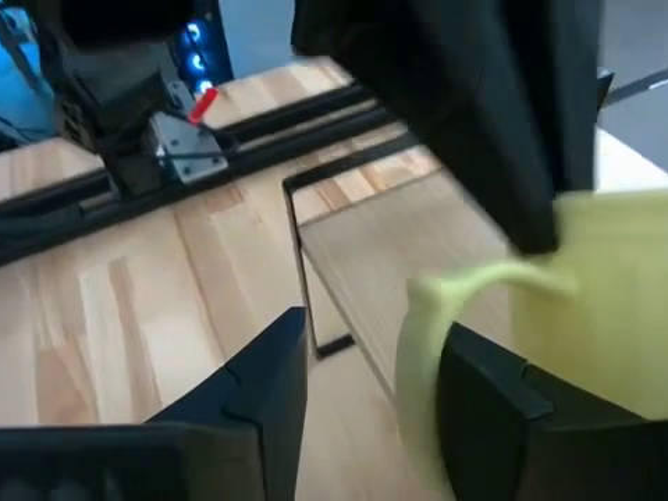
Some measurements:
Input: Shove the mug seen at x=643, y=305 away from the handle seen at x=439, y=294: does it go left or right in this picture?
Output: Right
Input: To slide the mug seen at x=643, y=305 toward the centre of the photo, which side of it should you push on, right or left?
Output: Right
